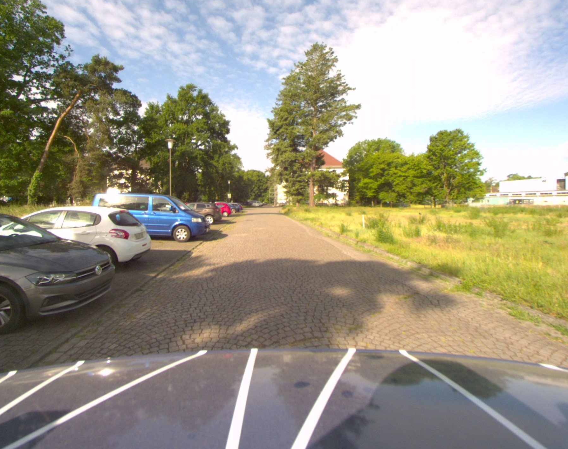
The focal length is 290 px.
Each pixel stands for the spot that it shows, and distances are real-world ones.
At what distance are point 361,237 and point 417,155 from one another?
4667 cm

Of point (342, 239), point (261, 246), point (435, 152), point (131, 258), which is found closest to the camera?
point (131, 258)

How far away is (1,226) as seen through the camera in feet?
14.2

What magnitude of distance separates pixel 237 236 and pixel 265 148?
4442cm

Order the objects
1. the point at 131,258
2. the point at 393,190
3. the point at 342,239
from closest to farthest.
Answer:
the point at 131,258 < the point at 342,239 < the point at 393,190

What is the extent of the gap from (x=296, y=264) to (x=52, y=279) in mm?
5495

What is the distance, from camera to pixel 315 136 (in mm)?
47568

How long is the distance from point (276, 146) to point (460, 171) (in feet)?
92.5

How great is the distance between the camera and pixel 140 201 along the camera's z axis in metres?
11.2

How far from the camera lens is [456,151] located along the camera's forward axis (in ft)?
134

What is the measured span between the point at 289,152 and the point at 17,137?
38.9 metres

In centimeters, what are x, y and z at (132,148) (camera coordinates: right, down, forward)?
(-2634, -1310, 4711)

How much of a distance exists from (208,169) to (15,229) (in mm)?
66889

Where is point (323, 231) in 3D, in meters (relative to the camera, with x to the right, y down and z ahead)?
(2.22, 0.35, 17.17)

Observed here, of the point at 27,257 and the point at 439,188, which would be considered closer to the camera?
the point at 27,257

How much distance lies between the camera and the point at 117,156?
1636 inches

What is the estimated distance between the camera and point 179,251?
399 inches

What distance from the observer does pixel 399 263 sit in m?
8.28

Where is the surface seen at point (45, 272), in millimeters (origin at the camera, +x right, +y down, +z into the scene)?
(-3127, 626, 3544)

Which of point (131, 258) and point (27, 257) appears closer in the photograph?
point (27, 257)

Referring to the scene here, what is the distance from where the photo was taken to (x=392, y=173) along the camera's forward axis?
174 feet

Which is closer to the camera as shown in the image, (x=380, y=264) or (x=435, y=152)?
(x=380, y=264)

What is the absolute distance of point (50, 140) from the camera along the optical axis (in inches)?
1192
